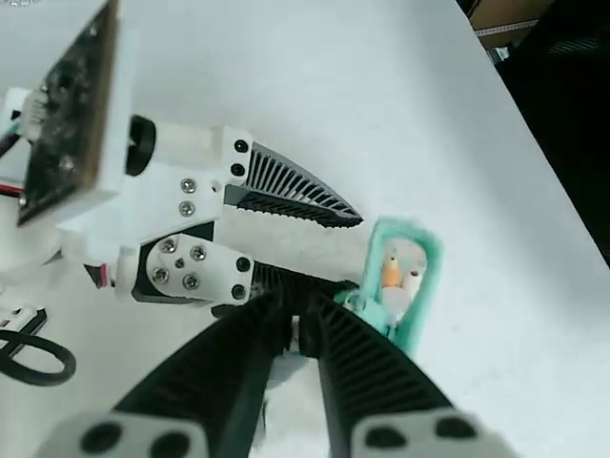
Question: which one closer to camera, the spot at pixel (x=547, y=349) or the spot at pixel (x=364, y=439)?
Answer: spot at pixel (x=364, y=439)

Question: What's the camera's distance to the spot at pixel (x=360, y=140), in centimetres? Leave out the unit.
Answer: 40.8

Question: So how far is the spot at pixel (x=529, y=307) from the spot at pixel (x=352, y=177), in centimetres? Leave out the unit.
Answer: 21.2

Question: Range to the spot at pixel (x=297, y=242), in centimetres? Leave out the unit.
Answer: 36.0

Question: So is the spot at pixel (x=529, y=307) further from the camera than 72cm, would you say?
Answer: No.

